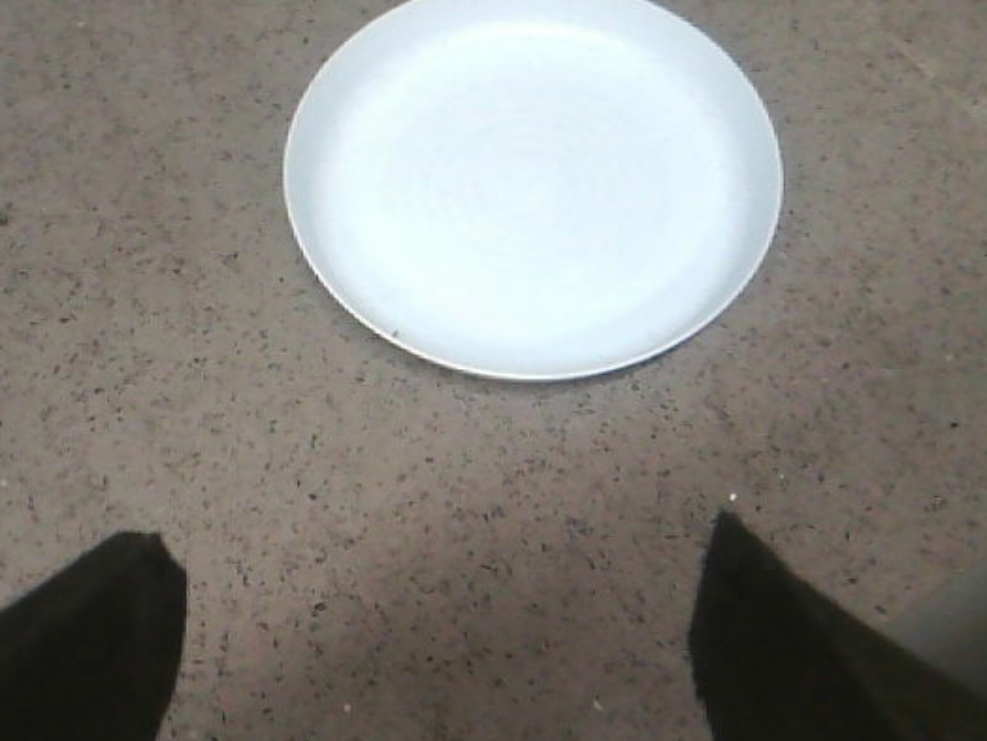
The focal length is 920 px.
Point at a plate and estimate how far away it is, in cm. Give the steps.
Location: (532, 174)
Endpoints: (285, 181), (780, 181)
Size in pixels = 780 − 285 = 495 px
True size ≈ 18.1 cm
Depth = focal length × true size ÷ size in pixels = 920 × 18.1 ÷ 495 = 33.6 cm
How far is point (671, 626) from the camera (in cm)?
28.8
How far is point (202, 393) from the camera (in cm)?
32.7
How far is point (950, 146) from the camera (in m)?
0.358
